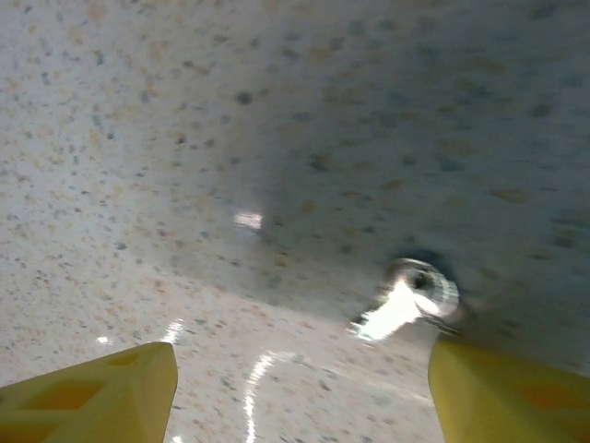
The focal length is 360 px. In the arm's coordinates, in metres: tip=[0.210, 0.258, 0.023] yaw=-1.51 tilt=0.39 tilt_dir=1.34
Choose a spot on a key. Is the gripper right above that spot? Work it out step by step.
Key: at (406, 299)
Going straight down, the gripper lands at: (317, 330)
Gap right in the picture ~ 0.024 m
Gap up in the picture ~ 0.016 m
Picture right, in the arm's axes = (cos(yaw), sin(yaw)) = (cos(-1.51), sin(-1.51)) = (0.061, -0.998)
Picture up, in the arm's axes = (-sin(yaw), cos(yaw)) = (0.998, 0.061)
Move = gap right * picture right + gap up * picture up = 0.024 * (0.061, -0.998) + 0.016 * (0.998, 0.061) = (0.017, -0.023) m
Target = tip + move = (0.210, 0.258) + (0.017, -0.023) = (0.227, 0.235) m
Distance to move = sqrt(0.017**2 + (-0.023)**2) = 0.029 m
Lined up (within 0.02 m)? 0.029 >= 0.02, so no
